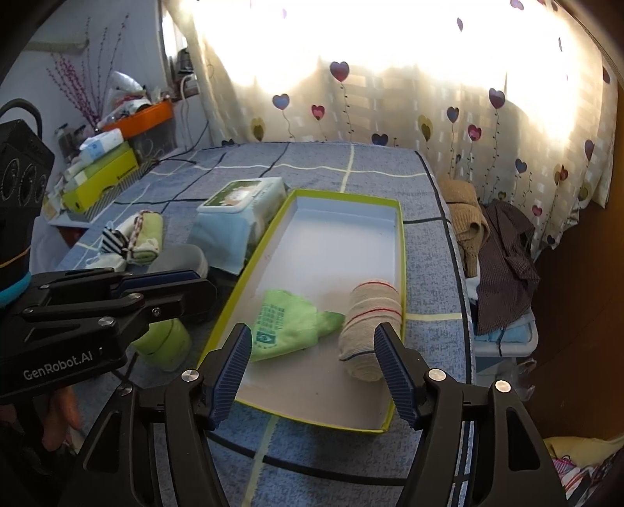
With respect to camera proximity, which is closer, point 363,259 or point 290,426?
point 290,426

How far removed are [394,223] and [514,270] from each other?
0.476 meters

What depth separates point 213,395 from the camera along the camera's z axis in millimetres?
68

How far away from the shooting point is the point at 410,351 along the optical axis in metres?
0.090

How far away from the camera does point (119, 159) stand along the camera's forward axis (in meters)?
0.542

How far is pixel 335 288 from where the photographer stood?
25.2 cm

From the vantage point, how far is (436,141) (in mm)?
528

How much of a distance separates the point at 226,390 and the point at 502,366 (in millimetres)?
1125

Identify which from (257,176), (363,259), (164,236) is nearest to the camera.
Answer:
(363,259)

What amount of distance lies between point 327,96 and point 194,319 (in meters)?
0.650

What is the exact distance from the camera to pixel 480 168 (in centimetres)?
56.7

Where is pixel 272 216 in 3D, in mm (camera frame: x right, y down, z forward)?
(-49, -61, 296)

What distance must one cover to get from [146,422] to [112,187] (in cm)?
76.7

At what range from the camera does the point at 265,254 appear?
27.1 centimetres

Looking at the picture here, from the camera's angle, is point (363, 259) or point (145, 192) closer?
point (363, 259)

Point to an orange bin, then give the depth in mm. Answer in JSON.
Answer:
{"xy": [144, 117], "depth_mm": 541}

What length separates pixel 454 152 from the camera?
0.538 m

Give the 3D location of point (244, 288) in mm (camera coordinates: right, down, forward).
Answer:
(-66, 23, 231)

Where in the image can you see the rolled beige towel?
(371, 323)
